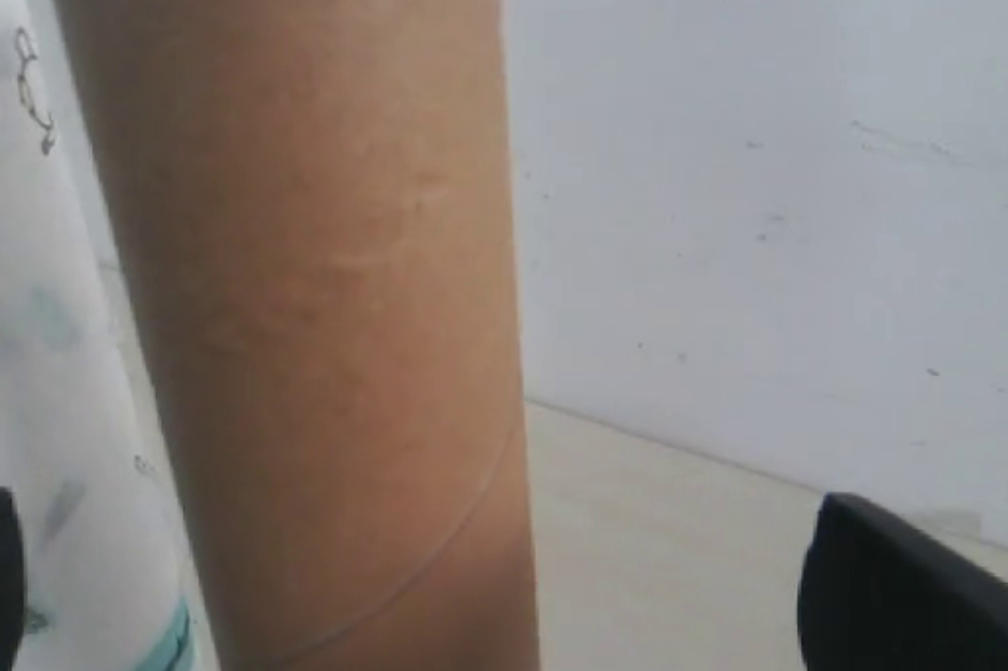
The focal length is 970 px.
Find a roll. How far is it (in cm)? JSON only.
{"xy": [282, 34], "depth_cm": 9.2}
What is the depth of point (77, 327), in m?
0.23
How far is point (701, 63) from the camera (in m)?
0.37
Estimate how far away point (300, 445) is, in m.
0.11
